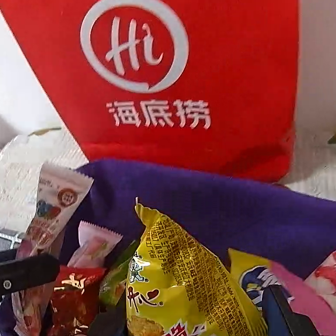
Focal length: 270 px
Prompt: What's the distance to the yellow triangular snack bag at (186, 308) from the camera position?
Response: approx. 8.2 cm

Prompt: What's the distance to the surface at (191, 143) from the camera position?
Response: approx. 23.4 cm

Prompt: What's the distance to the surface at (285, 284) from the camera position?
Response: approx. 12.5 cm

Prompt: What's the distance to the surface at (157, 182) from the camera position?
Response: approx. 25.4 cm

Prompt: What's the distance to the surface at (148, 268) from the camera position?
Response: approx. 8.8 cm

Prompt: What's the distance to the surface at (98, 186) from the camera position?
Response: approx. 27.0 cm

